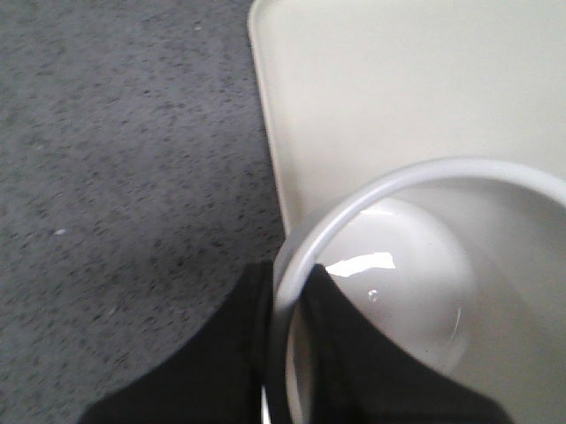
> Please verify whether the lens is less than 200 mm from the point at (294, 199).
no
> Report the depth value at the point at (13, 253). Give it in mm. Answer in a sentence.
The estimated depth of the point at (13, 253) from the camera is 249 mm.
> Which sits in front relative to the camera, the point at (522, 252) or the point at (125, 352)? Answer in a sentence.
When the point at (522, 252) and the point at (125, 352) are compared by distance to the camera, the closer is the point at (522, 252).
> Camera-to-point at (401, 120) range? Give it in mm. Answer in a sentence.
The distance from the camera to the point at (401, 120) is 306 mm.
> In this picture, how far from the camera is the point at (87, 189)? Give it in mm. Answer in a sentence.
The camera is separated from the point at (87, 189) by 263 mm.
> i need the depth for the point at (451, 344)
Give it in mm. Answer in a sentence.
Looking through the camera, the point at (451, 344) is about 172 mm away.
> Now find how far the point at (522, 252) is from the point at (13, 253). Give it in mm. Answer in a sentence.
Going straight from the point at (13, 253) to the point at (522, 252) covers 255 mm.
